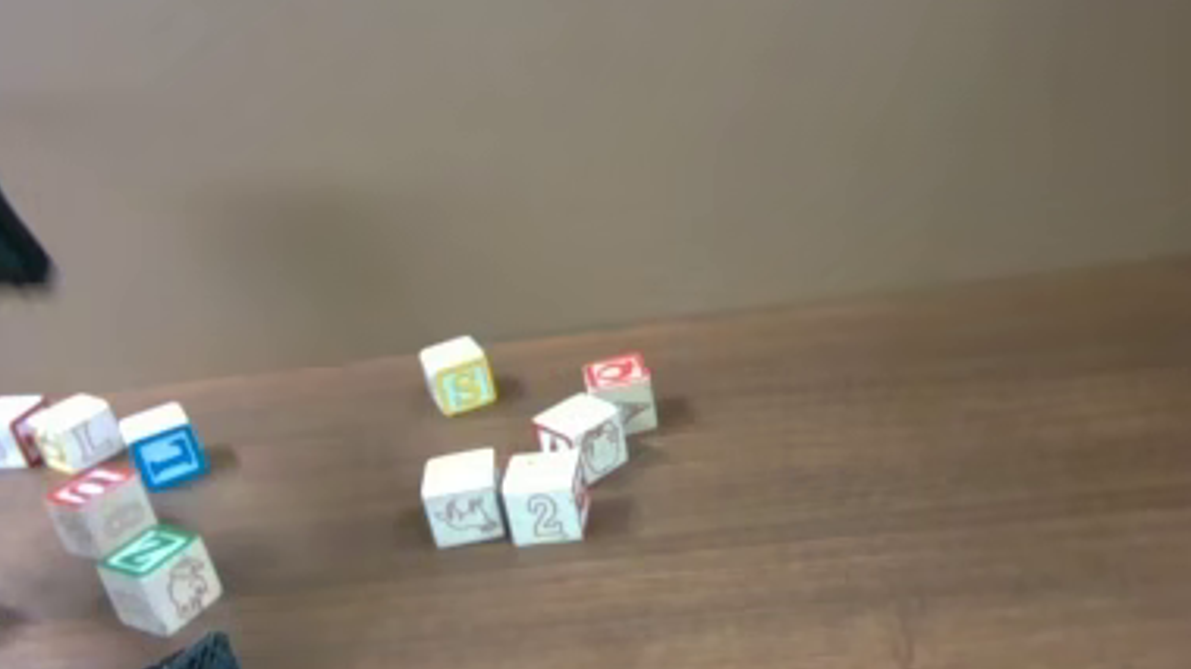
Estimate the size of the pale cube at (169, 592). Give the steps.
Real size ≈ 3.9 cm
Endpoints: (136, 541), (188, 620)
Size in the image = √((188 − 136)² + (620 − 541)²) = 95 px
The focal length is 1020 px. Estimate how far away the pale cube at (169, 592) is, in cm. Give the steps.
Distance = focal length × real size / size in the image = 1020 × 3.9 / 95 = 41.9 cm
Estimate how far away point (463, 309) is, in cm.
63.8
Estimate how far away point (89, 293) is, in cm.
61.7
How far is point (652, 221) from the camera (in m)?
0.622
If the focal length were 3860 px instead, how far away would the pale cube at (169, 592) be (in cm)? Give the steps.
Distance = focal length × real size / size in the image = 3860 × 3.9 / 95 = 158.5 cm
